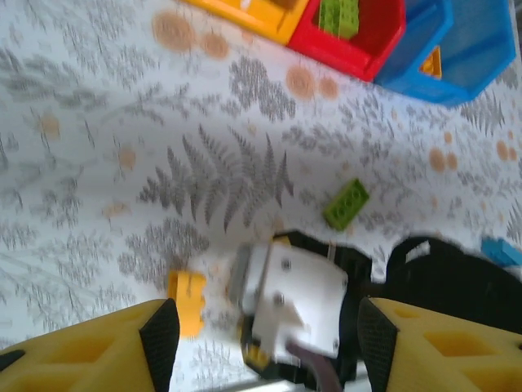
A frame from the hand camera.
After a vertical cut through the gripper's center, which piece, left or right, should I keep to hold on to the green lego at pixel (339, 212)?

right

Poking the small red plastic bin at pixel (360, 56) so it moves away from the image's vertical centre line: left or right side?

left

